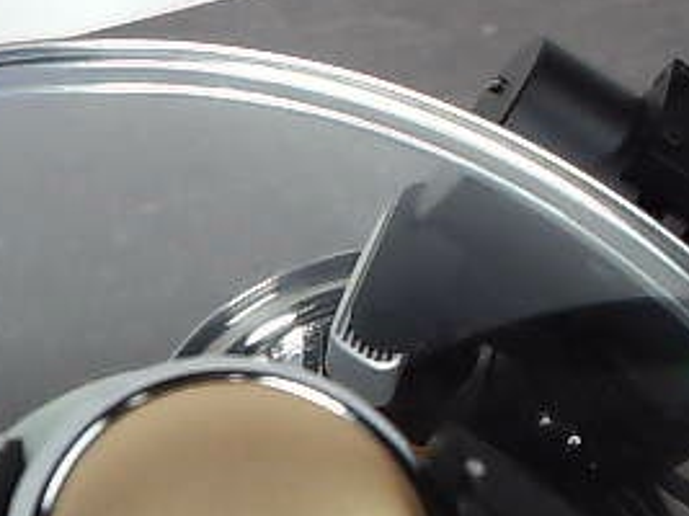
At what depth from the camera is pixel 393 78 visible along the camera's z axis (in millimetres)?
840

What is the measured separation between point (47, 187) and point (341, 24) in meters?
0.701

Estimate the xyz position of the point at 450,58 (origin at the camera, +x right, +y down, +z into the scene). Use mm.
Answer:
(76, -146, 862)

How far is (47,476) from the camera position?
11.3 centimetres

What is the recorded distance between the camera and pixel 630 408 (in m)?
0.231

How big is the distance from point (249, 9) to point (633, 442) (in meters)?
0.729

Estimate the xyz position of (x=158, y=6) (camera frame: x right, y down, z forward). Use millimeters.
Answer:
(-139, -189, 868)

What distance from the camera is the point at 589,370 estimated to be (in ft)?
0.759

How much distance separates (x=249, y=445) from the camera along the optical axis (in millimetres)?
115

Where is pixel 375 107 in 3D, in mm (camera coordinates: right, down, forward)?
(6, -29, 223)

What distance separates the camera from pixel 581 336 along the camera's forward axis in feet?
0.753

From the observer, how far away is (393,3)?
918 millimetres

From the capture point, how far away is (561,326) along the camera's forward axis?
230 millimetres

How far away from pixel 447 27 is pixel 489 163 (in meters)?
0.687

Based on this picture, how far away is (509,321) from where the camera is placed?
0.761ft
